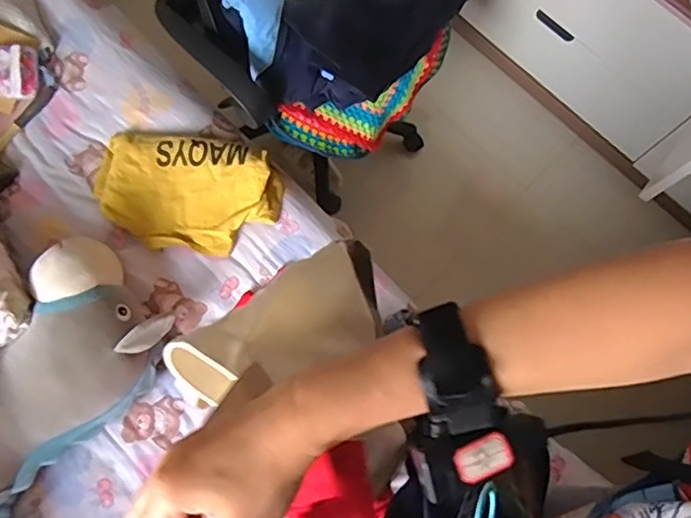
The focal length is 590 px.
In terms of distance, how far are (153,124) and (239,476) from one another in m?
1.16

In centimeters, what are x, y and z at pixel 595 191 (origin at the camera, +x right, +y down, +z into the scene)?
(73.1, -19.7, 172.8)

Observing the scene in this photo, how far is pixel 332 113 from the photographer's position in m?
1.24

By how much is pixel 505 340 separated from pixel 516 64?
5.474 ft

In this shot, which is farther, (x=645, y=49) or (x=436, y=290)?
(x=436, y=290)

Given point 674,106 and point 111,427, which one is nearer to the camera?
point 111,427

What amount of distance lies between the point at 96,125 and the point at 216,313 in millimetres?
517

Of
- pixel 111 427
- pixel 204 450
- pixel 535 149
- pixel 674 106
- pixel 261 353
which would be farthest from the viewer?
pixel 535 149

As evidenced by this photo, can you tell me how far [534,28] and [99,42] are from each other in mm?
1127

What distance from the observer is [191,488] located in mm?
313

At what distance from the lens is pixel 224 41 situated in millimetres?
1143

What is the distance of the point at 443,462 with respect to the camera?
0.32m

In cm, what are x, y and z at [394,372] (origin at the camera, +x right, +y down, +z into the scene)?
(2.5, 5.7, 30.9)

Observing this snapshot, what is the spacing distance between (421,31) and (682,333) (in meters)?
1.07

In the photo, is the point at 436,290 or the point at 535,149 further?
the point at 436,290

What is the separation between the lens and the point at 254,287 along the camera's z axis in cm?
125.4

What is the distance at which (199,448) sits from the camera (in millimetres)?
323

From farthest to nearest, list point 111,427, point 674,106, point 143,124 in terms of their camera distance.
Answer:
1. point 674,106
2. point 143,124
3. point 111,427

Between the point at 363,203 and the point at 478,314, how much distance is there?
154.2 cm

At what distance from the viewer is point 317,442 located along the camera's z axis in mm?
312

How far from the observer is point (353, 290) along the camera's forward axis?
0.82 m

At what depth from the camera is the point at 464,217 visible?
188.9 centimetres

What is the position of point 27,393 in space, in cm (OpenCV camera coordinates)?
(-55.6, 23.4, 105.7)
